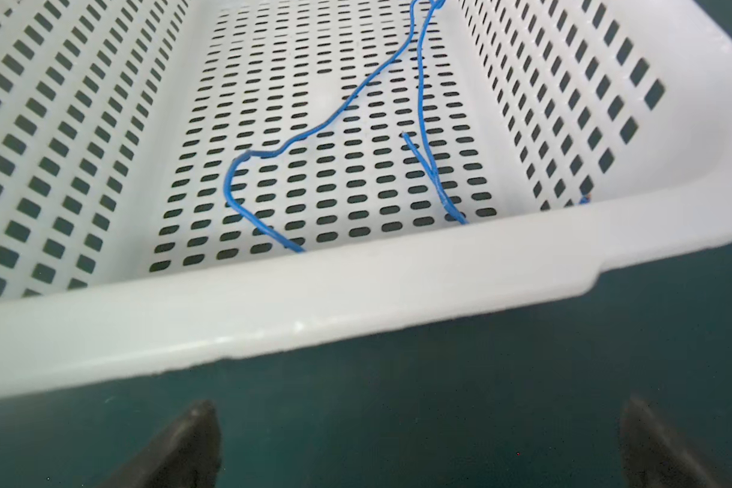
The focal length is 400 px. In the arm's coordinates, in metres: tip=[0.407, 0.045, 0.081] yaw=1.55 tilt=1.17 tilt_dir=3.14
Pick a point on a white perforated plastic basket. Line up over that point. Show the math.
White perforated plastic basket: at (137, 27)
Going straight down, the gripper lands at: (419, 468)
Gap right in the picture ≈ -0.170 m
Gap up in the picture ≈ 0.208 m
Picture right, in the arm's axes = (cos(yaw), sin(yaw)) = (cos(1.55), sin(1.55)) = (0.021, 1.000)
Picture up, in the arm's axes = (-sin(yaw), cos(yaw)) = (-1.000, 0.021)
Move = gap right × picture right + gap up × picture up = -0.170 × (0.021, 1.000) + 0.208 × (-1.000, 0.021) = (-0.212, -0.166) m
Target = tip + move = (0.407, 0.045) + (-0.212, -0.166) = (0.195, -0.121) m
Distance to move = √((-0.212)² + (-0.166)²) = 0.269 m
Lined up before moving (within 0.02 m)? 0.269 ≥ 0.02, so no
